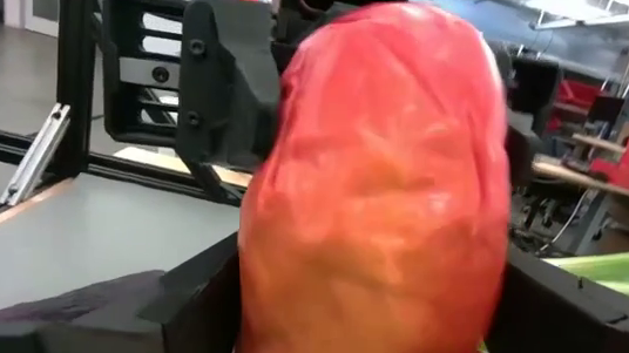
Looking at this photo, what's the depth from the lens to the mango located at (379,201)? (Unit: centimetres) Roughly 7.2 cm.
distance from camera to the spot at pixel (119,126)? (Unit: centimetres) Roughly 15.2 cm.
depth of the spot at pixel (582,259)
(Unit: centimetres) Roughly 38.7 cm.
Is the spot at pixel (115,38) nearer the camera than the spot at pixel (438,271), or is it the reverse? The spot at pixel (438,271).
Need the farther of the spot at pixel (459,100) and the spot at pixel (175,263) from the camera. The spot at pixel (175,263).
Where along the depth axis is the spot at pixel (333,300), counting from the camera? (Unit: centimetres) Roughly 7.2 cm.
